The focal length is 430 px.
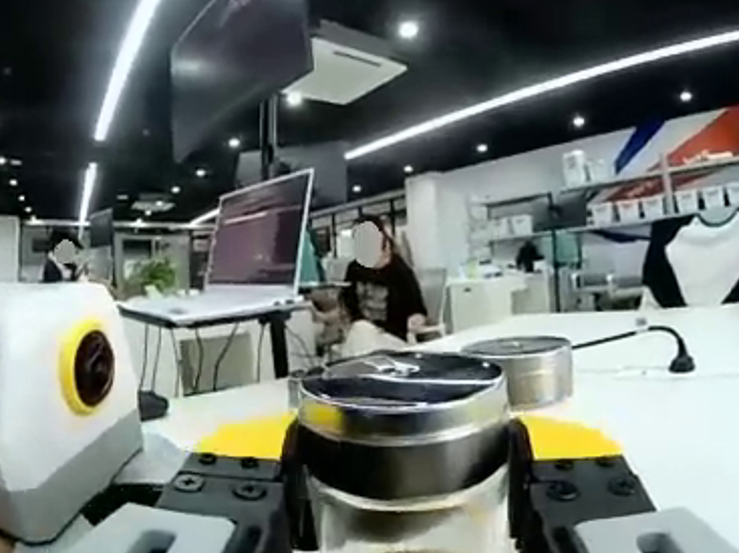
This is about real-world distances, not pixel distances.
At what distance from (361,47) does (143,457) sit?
3.291 metres

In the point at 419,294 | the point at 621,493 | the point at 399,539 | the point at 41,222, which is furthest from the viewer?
the point at 41,222

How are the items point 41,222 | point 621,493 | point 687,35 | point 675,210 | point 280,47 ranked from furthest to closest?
point 41,222 > point 675,210 > point 687,35 > point 280,47 > point 621,493

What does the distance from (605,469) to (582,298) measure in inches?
193.39

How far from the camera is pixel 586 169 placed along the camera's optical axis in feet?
15.787

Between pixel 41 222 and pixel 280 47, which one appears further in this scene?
pixel 41 222

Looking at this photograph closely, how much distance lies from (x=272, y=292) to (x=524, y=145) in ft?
17.830

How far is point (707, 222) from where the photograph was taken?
3.057 ft

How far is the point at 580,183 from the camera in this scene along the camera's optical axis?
4.783 meters

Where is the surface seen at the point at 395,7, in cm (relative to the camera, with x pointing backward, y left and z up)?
(-284.7, -16.9, 210.3)

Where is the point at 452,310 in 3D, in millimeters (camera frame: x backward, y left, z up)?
(-3620, -706, -301)

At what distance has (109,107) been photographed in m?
3.229

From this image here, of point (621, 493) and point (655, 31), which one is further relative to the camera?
point (655, 31)

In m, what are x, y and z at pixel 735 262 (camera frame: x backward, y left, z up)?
(-0.810, -0.954, 0.007)

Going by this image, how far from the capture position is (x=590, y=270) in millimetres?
4637

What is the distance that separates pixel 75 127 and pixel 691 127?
7.421 m

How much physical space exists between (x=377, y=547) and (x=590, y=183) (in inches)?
214.29

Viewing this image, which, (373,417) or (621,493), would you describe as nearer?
(621,493)

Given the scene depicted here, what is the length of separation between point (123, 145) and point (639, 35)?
5.985m

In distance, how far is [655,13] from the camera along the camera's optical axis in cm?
254.1

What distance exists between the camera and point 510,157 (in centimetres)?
557.2

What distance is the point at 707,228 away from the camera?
92.6 centimetres

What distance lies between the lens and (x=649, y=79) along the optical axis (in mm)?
3822
